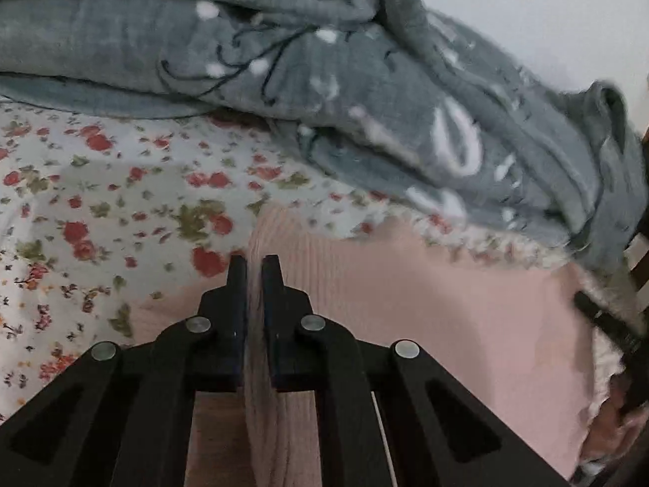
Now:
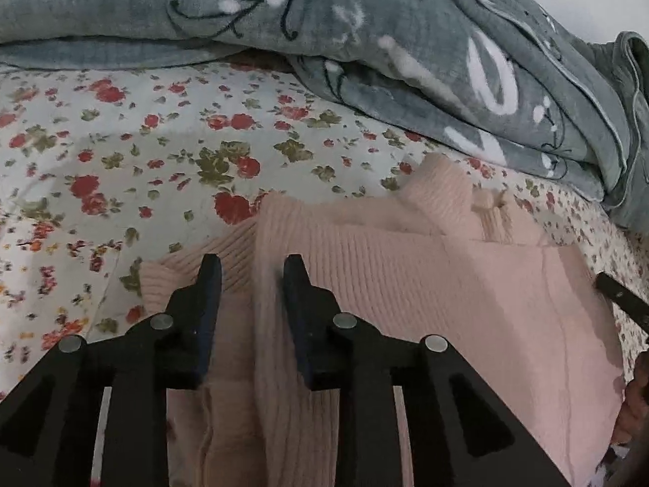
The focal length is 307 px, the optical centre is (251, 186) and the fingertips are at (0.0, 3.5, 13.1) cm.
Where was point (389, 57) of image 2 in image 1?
[359, 125]
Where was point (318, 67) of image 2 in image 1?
[292, 130]
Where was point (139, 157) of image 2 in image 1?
[124, 209]
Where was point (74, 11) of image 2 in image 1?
[71, 56]
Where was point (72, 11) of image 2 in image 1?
[69, 56]
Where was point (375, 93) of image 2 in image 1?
[343, 157]
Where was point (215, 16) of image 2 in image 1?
[201, 79]
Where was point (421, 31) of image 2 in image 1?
[389, 103]
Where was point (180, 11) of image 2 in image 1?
[169, 70]
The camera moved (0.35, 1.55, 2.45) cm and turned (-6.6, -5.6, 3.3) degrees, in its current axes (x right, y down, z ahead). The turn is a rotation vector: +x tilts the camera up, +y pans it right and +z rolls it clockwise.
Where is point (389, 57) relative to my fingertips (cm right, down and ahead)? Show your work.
Same point in image 1: (359, 125)
Lens distortion: too large to triangulate
Estimated depth ~ 21.0 cm
Right of the camera ~ 11.0 cm
Down from the camera ~ -10.2 cm
Offset = (right, down, depth) - fingertips = (11.0, -10.2, 21.0) - (0.0, 3.5, 13.1) = (11.0, -13.7, 7.9) cm
If I closed now, would that point be between the fingertips? no
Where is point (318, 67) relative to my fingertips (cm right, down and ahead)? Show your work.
Same point in image 1: (292, 130)
Lens distortion: too large to triangulate
Estimated depth ~ 25.4 cm
Right of the camera ~ 5.9 cm
Down from the camera ~ -10.6 cm
Offset = (right, down, depth) - fingertips = (5.9, -10.6, 25.4) - (0.0, 3.5, 13.1) = (5.9, -14.1, 12.3) cm
If I closed now, would that point be between the fingertips? no
